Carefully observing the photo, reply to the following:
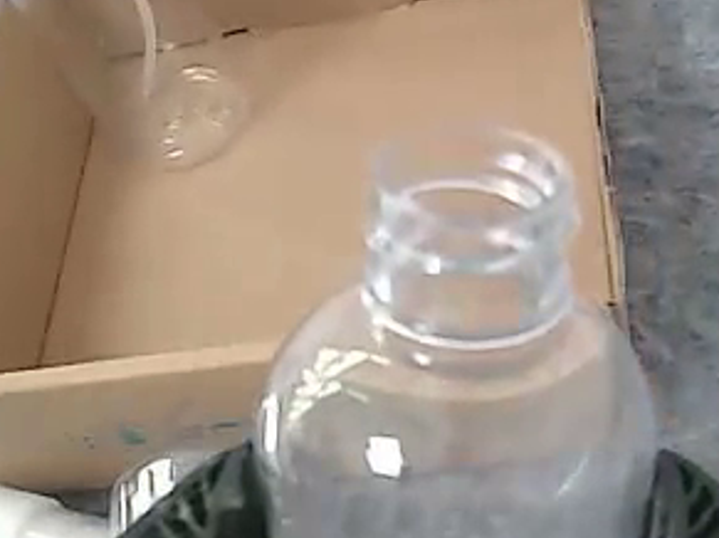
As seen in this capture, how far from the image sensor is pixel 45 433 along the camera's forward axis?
303mm

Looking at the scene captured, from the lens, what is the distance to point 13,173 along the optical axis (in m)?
0.375

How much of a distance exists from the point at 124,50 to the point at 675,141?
0.611ft

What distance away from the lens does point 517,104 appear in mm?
378

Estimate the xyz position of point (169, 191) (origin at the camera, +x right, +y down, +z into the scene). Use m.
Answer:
(-0.067, -0.028, 0.407)

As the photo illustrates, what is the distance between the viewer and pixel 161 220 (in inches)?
15.75

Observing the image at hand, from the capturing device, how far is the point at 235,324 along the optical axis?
36.2 cm

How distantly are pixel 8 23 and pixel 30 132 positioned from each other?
3.6 centimetres

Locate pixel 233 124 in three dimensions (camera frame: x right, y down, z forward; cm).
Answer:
(-4.5, -5.2, 41.2)

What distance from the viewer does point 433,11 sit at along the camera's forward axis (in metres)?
0.415

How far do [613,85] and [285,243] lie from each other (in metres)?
0.131

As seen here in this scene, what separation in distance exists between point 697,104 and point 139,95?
0.634ft

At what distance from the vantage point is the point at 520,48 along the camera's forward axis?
39.2cm

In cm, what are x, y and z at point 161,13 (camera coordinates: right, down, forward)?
(-6.3, -8.2, 37.0)

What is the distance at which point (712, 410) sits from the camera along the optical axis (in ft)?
1.043

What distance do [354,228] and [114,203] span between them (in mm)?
96

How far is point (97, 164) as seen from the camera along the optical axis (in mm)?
423
